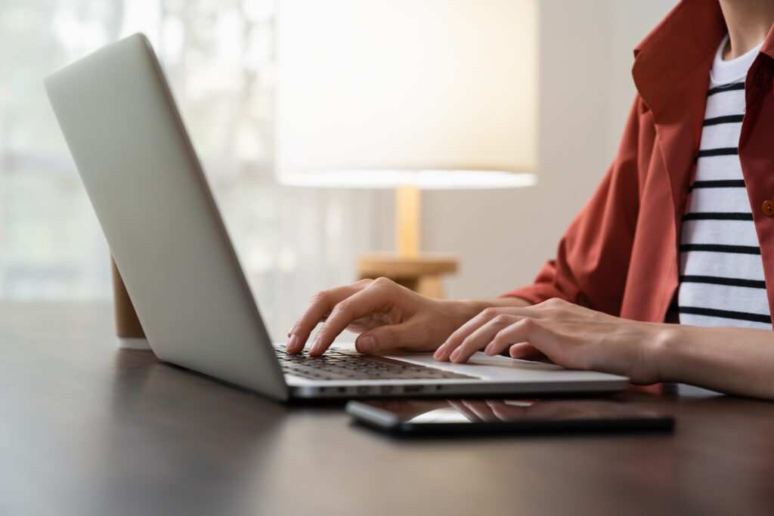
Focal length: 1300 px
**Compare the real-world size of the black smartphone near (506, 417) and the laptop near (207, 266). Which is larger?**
the laptop

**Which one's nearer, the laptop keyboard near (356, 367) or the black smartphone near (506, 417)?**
the black smartphone

